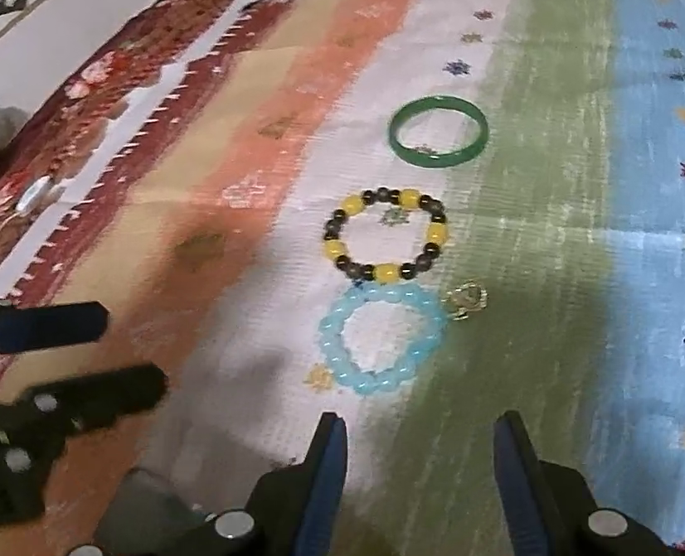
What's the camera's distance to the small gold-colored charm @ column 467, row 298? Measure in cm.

Roughly 26.7 cm

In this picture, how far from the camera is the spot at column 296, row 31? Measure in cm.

Roughly 55.4 cm

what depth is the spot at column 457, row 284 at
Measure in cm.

Roughly 27.5 cm

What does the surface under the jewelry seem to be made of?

Woven fabric

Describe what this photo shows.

Three round pieces of jewelry lie in a line on a striped, multicolored cloth. One is a plain green ring shape, one has dark and yellow beads, and one has light blue beads with a charm attached. Dark gripper fingers reach in from the bottom and left edges.

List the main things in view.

Green bangle, black and yellow beaded bracelet, light blue beaded bracelet with a charm, striped cloth, dark gripper fingers

